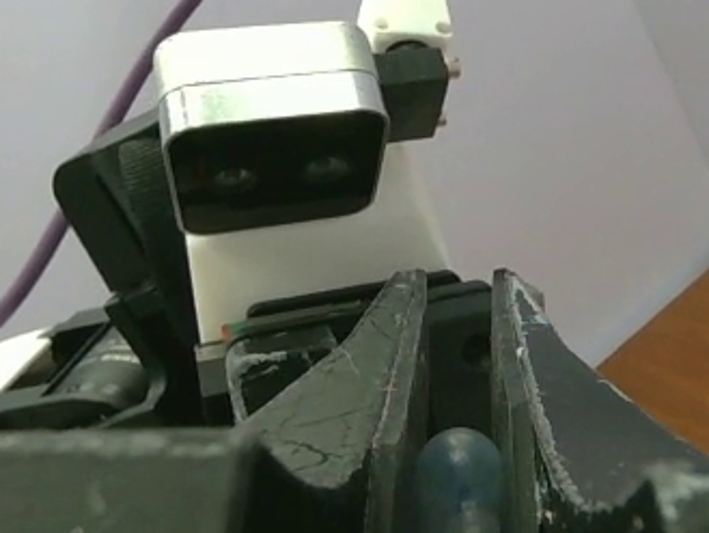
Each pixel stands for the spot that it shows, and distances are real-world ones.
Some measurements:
What distance separates point <617, 316> from point <684, 484>? A rough figure will do. Reply in plain English.
Answer: About 93 cm apart.
I want to know how far point <684, 484> is from the camera. A rough figure will do. Reply in plain English.
Answer: Roughly 3 cm from the viewpoint.
Determine whether point <645, 514> or point <617, 316> is closer to the camera. Reply in plain English.
Answer: It's point <645, 514>.
Is point <61, 406> nearer the camera than point <664, 283> is? Answer yes or no.
Answer: Yes.
How far does the camera sit from point <466, 257>? A rough figure will do. Reply in plain English.
Answer: The camera is 84 cm from point <466, 257>.
